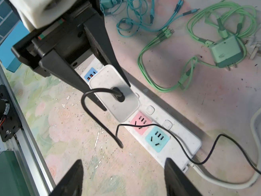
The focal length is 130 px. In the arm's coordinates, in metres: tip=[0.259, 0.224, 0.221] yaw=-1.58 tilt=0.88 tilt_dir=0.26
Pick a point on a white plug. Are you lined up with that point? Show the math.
White plug: pixel (125, 110)
Going straight down, the gripper lands at: (149, 152)
Offset right in the image ≈ -0.003 m
Offset up in the image ≈ 0.043 m
Image right, in the arm's axes = (cos(yaw), sin(yaw)) = (cos(-1.58), sin(-1.58)) = (-0.009, -1.000)
Image up, in the arm's axes = (-sin(yaw), cos(yaw)) = (1.000, -0.009)
Move = offset right × image right + offset up × image up = -0.003 × (-0.009, -1.000) + 0.043 × (1.000, -0.009) = (0.043, 0.003) m
Goal = tip + move = (0.259, 0.224) + (0.043, 0.003) = (0.302, 0.227) m
Length of the move = √(0.043² + 0.003²) = 0.043 m
Lined up (within 0.02 m)? 0.043 ≥ 0.02, so no
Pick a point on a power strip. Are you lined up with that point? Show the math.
Power strip: pixel (175, 144)
Going straight down, the gripper lands at: (149, 152)
Offset right in the image ≈ 0.048 m
Offset up in the image ≈ 0.013 m
Image right, in the arm's axes = (cos(yaw), sin(yaw)) = (cos(-1.58), sin(-1.58)) = (-0.009, -1.000)
Image up, in the arm's axes = (-sin(yaw), cos(yaw)) = (1.000, -0.009)
Move = offset right × image right + offset up × image up = 0.048 × (-0.009, -1.000) + 0.013 × (1.000, -0.009) = (0.013, -0.048) m
Goal = tip + move = (0.259, 0.224) + (0.013, -0.048) = (0.272, 0.176) m
Length of the move = √(0.013² + (-0.048)²) = 0.050 m
Lined up (within 0.02 m)? 0.050 ≥ 0.02, so no
